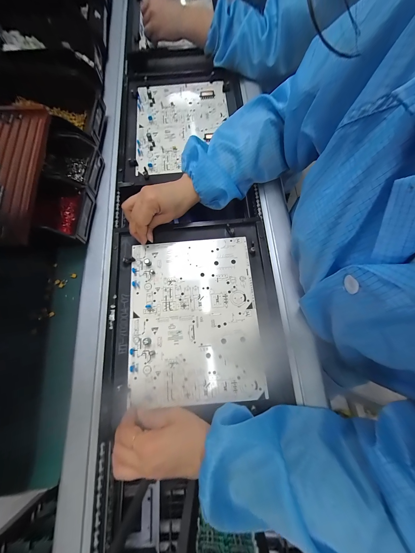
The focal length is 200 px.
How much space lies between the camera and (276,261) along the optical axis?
357 millimetres

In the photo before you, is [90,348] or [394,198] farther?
[90,348]

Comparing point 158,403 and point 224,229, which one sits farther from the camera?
point 224,229

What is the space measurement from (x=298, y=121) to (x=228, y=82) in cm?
34.7

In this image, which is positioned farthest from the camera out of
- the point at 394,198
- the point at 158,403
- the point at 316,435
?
the point at 158,403

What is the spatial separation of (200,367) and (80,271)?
0.263 meters

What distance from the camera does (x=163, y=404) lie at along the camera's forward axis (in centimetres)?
29.8

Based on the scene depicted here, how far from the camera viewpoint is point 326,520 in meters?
0.195

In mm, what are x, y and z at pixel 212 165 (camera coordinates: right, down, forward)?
(7, -168, 306)

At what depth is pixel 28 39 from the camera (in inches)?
17.85

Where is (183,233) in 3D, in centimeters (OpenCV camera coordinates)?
(-4.5, -8.0, 37.3)

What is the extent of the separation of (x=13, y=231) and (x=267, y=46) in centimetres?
59.7

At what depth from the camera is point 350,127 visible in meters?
0.191

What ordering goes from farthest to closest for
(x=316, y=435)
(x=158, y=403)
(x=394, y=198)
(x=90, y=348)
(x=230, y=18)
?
(x=230, y=18) → (x=90, y=348) → (x=158, y=403) → (x=316, y=435) → (x=394, y=198)

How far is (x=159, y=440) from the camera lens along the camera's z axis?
0.230m

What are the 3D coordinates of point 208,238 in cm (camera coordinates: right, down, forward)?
(0.2, -7.0, 37.3)

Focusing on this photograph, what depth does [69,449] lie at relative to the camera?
0.282m

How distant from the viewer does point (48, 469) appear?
28.0 centimetres

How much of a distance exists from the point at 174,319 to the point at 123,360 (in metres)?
0.099

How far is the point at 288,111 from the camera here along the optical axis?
27.4cm

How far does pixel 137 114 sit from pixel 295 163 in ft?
1.300

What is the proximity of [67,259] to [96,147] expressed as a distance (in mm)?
228
